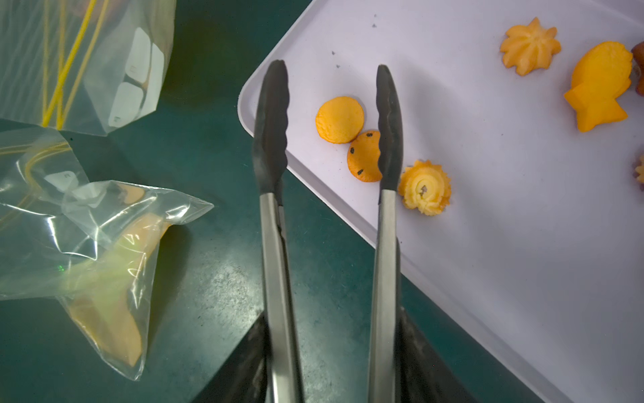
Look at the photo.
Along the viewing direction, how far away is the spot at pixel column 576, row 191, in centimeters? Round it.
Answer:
The depth of the spot at pixel column 576, row 191 is 17 centimeters.
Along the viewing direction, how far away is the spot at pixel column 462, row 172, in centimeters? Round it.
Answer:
The depth of the spot at pixel column 462, row 172 is 19 centimeters.
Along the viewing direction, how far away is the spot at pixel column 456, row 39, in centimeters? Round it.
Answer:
The depth of the spot at pixel column 456, row 39 is 21 centimeters.
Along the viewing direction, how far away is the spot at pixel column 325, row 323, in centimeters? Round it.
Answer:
The depth of the spot at pixel column 325, row 323 is 19 centimeters.
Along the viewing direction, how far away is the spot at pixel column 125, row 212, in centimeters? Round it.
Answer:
The depth of the spot at pixel column 125, row 212 is 22 centimeters.
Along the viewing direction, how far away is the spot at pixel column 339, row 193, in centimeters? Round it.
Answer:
The depth of the spot at pixel column 339, row 193 is 20 centimeters.
